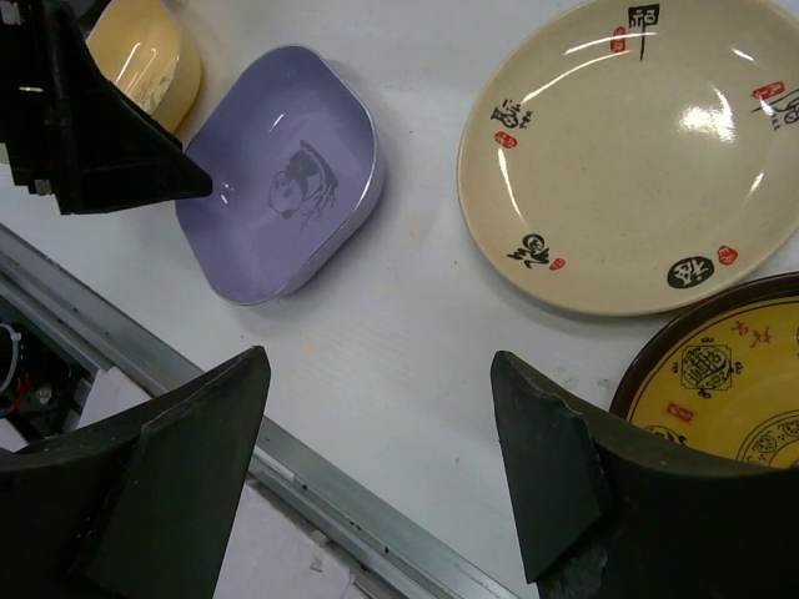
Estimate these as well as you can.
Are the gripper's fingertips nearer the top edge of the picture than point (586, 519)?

Yes.

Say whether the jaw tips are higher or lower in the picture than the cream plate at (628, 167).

Lower.

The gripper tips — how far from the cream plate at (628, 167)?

15.4 centimeters.

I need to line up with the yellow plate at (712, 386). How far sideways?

Right by 13.1 centimeters.

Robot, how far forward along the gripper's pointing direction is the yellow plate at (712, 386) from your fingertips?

1.7 centimeters.

